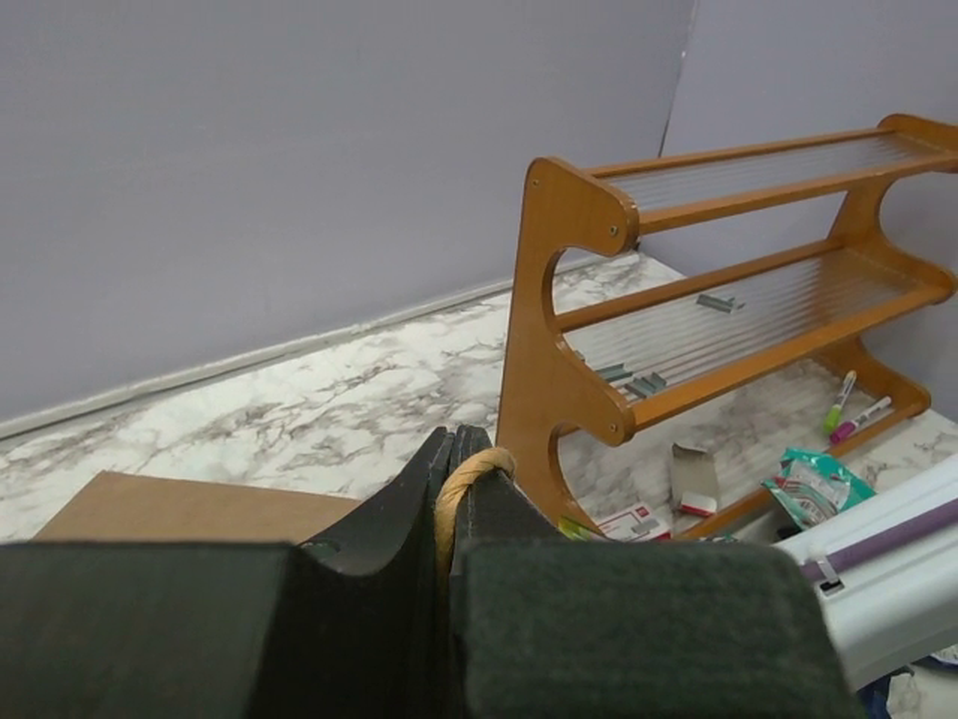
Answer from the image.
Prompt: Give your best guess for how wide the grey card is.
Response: 4.9cm

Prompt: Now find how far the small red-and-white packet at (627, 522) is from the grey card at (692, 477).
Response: 10.7cm

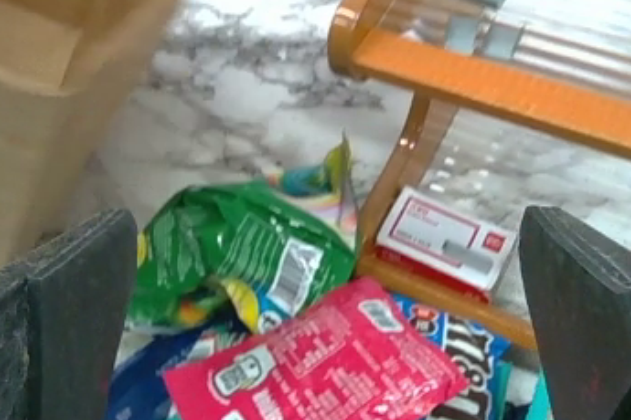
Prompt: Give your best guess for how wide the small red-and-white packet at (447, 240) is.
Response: 3.9cm

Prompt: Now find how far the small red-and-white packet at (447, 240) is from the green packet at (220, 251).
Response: 12.5cm

